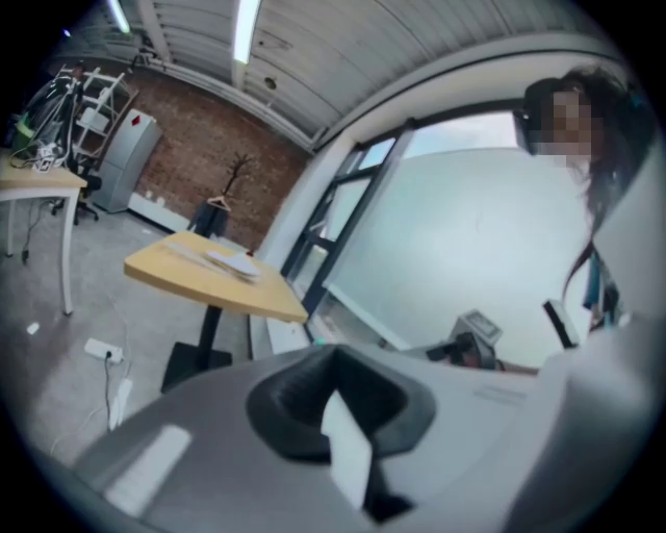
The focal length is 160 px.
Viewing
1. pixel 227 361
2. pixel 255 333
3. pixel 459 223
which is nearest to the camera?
pixel 459 223

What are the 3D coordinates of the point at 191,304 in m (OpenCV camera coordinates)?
(-1.316, 0.349, 1.133)

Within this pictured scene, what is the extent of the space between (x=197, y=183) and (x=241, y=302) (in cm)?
298.1

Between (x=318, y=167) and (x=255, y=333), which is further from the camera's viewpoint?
(x=318, y=167)

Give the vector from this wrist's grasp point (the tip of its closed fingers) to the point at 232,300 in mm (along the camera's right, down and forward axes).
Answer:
(-310, 46, 303)

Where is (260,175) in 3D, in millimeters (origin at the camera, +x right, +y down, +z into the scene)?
(-1333, -1652, 2445)

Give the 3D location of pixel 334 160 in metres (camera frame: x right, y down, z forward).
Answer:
(-0.001, -1.436, 1.888)

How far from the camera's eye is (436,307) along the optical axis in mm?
636

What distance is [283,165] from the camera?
256.7 centimetres

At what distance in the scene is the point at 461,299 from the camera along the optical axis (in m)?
0.563

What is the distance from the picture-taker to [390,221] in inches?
41.84

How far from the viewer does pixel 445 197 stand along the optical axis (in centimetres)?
77.0

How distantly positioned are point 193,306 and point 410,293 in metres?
1.734

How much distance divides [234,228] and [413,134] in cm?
297.5

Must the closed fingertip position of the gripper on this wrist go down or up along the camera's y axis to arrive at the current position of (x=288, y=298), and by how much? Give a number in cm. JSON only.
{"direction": "down", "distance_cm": 8.5}

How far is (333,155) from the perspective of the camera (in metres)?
1.860

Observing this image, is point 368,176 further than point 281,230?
No

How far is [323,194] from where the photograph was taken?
196.8cm

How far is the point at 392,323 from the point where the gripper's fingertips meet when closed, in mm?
772

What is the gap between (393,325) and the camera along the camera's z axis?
0.768 m

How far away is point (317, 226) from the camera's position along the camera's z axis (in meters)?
2.013

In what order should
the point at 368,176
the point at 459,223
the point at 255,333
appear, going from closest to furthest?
the point at 459,223 → the point at 255,333 → the point at 368,176

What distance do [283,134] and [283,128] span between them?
11.55 inches

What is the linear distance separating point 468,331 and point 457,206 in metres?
0.828

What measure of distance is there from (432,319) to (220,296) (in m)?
0.829

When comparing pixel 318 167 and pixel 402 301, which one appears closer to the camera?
pixel 402 301

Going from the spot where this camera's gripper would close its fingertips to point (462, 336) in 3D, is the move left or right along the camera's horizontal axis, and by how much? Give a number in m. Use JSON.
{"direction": "right", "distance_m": 0.166}
